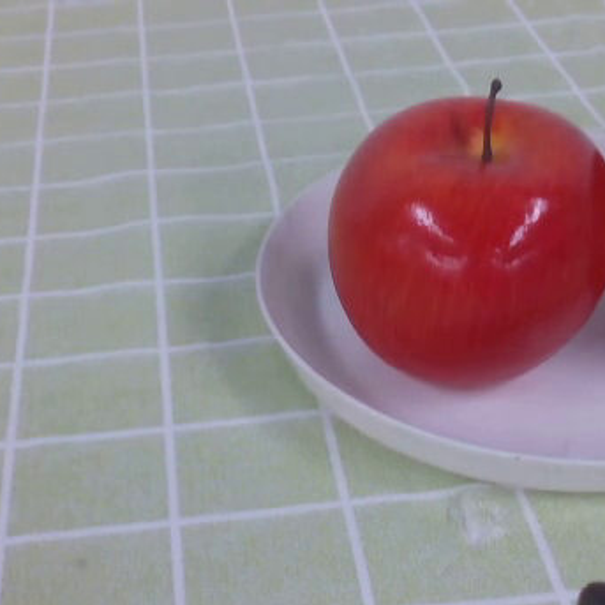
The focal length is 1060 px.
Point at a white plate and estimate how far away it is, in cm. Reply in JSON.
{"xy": [572, 434], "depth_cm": 30.5}
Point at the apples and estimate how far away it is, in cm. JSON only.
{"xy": [471, 240], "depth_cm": 27.6}
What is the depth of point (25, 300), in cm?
37.6
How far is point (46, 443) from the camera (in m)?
0.32
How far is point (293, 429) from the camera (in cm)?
31.6
